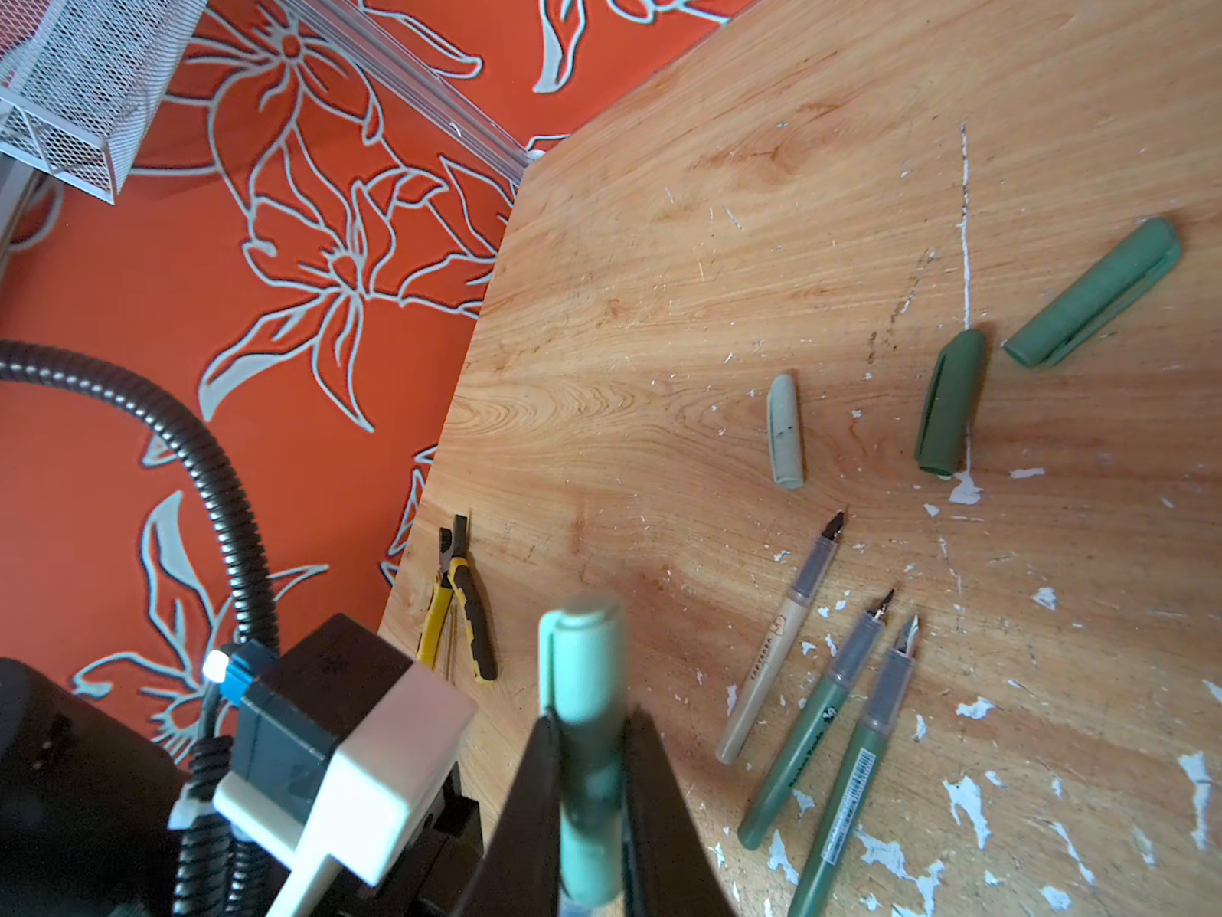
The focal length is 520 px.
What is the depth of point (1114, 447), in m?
0.18
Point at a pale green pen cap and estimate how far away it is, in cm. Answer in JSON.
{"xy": [583, 630], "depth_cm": 8.4}
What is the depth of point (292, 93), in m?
0.58
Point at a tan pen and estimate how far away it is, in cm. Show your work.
Location: (792, 614)
Opposite edges: (721, 762), (841, 512)
Apparent span = sqrt((841 - 721)^2 + (762 - 512)^2) = 277 px
True span: about 12.4 cm
Distance = focal length * true span / apparent span = 520 * 12.4 / 277 = 23.3 cm
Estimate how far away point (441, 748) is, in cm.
11.9
